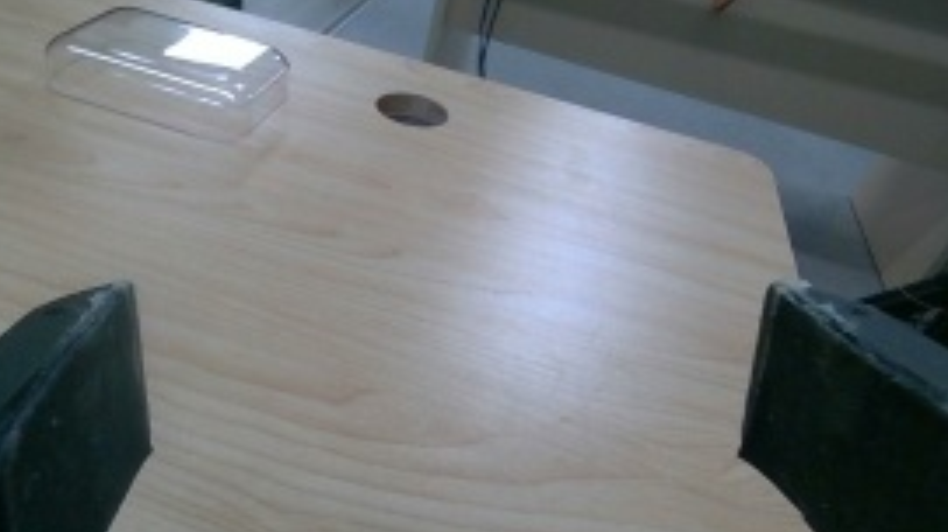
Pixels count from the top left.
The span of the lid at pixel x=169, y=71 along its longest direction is 13 cm.
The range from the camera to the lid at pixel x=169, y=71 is 42 cm.
